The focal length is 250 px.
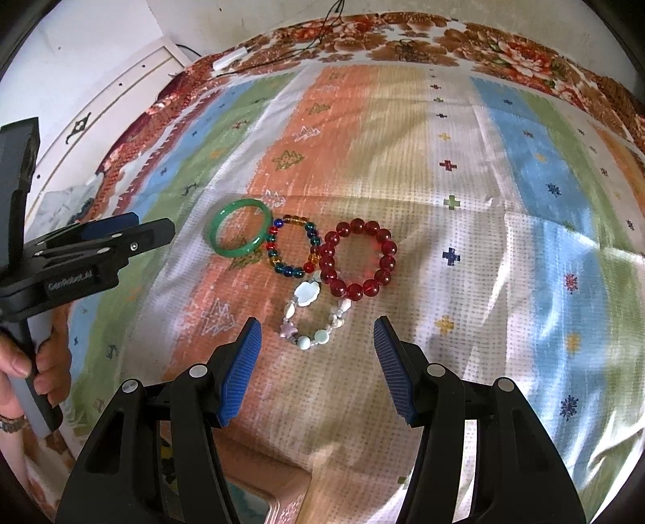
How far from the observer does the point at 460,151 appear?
9.27 inches

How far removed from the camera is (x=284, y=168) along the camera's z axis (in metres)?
0.286

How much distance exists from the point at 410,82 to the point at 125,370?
60.3 centimetres

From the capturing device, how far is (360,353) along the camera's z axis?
171 millimetres

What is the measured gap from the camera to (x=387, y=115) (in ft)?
0.972

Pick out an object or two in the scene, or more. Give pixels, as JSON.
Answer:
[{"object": "green bangle", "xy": [239, 232]}, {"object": "pale shell bracelet", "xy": [315, 316]}, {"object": "white cabinet", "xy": [100, 109]}, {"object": "pink box", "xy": [279, 500]}, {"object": "red bead bracelet", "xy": [358, 258]}, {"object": "multicoloured bead bracelet", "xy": [292, 248]}]

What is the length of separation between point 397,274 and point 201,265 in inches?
7.70

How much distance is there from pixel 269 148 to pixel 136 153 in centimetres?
47.8

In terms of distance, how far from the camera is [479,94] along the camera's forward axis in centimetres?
29.4

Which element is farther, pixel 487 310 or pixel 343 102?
pixel 343 102

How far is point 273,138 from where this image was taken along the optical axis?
326 mm

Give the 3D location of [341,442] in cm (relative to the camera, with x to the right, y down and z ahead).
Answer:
(1.4, 12.4, 14.0)

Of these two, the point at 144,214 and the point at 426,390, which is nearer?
the point at 426,390

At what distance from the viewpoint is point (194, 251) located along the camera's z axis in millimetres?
254

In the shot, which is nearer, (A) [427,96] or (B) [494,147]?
(B) [494,147]

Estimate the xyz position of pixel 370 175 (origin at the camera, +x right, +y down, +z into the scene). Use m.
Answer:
(0.052, -0.093, 0.246)

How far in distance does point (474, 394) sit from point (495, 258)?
0.493 ft

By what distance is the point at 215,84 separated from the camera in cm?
56.8
